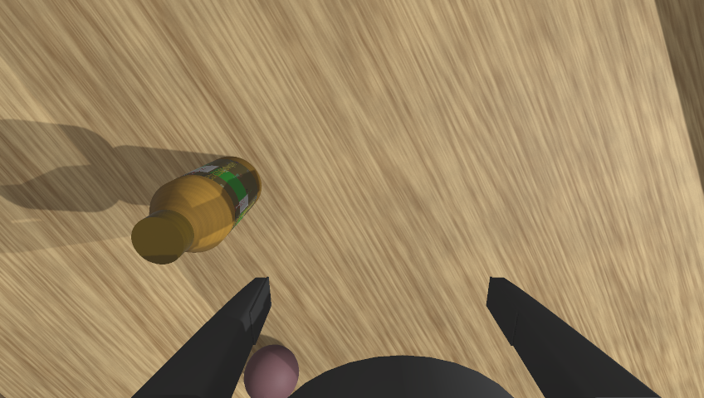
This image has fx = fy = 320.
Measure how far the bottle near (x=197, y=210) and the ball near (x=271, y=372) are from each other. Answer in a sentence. The distance separating the bottle near (x=197, y=210) and the ball near (x=271, y=372) is roughly 201 millimetres.
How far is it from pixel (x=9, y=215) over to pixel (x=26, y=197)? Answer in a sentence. The vector from pixel (x=9, y=215) to pixel (x=26, y=197) has a length of 28 millimetres.
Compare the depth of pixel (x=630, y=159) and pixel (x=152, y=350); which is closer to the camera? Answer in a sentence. When pixel (x=630, y=159) and pixel (x=152, y=350) are compared by distance to the camera, the closer is pixel (x=630, y=159).
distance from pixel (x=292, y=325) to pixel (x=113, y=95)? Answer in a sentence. The actual distance between pixel (x=292, y=325) and pixel (x=113, y=95) is close to 283 millimetres.
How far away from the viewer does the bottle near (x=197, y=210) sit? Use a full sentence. The distance between the camera and the bottle near (x=197, y=210) comes out to 205 millimetres.
